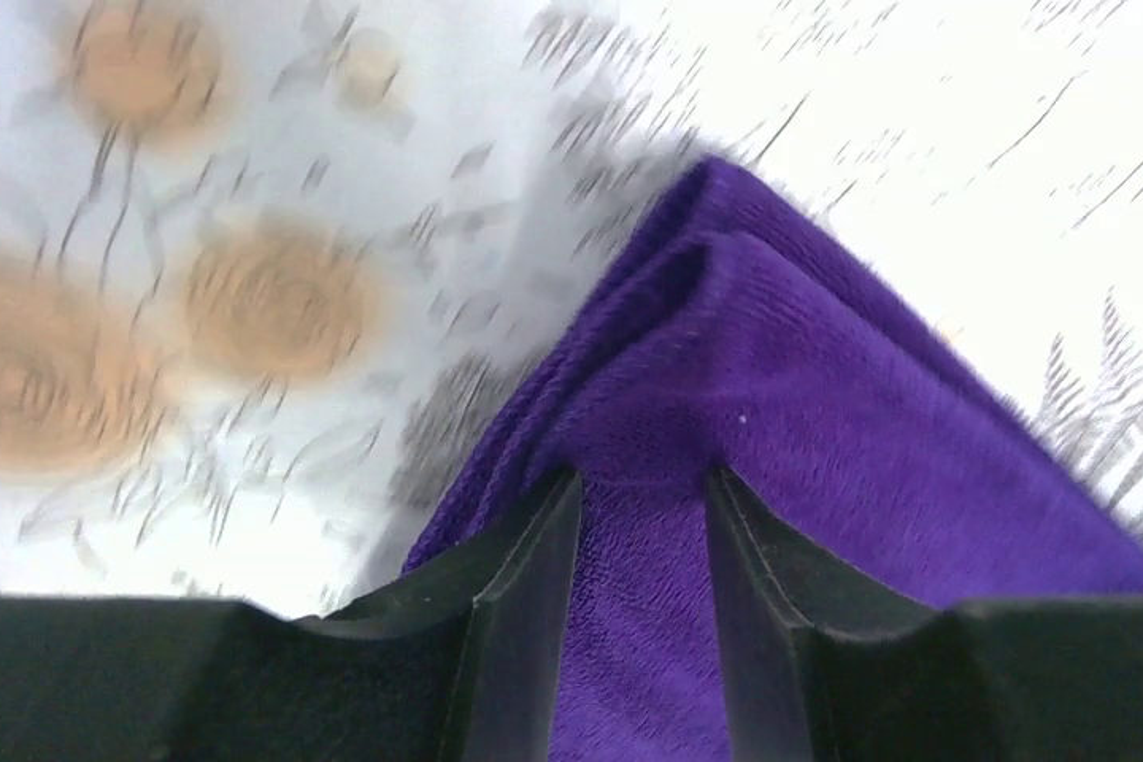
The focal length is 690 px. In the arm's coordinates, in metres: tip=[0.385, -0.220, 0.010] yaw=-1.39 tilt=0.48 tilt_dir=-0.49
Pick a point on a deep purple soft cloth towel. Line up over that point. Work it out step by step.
Deep purple soft cloth towel: at (745, 357)
Going straight down, the gripper lands at: (637, 471)
Gap right in the image ≈ 0.023 m
Gap up in the image ≈ 0.025 m
Image right, in the arm's axes = (cos(yaw), sin(yaw)) = (cos(-1.39), sin(-1.39)) = (0.180, -0.984)
Image up, in the arm's axes = (-sin(yaw), cos(yaw)) = (0.984, 0.180)
Move = gap right × image right + gap up × image up = 0.023 × (0.180, -0.984) + 0.025 × (0.984, 0.180) = (0.029, -0.018) m
Target = tip + move = (0.385, -0.220) + (0.029, -0.018) = (0.414, -0.238) m
Distance to move = √(0.029² + (-0.018)²) = 0.034 m
Lined up to begin with (within 0.02 m)? 0.034 ≥ 0.02, so no
